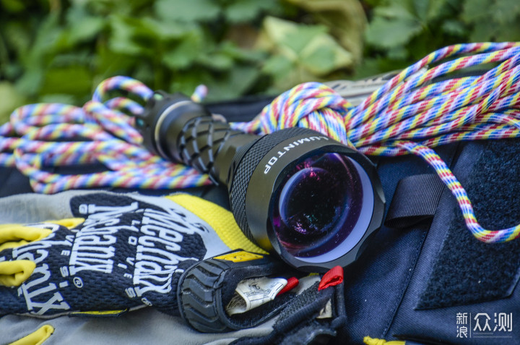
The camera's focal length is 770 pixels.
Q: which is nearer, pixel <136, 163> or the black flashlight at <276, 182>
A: the black flashlight at <276, 182>
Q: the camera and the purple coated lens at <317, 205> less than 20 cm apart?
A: no
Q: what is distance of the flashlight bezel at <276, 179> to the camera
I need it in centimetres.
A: 34.5 cm
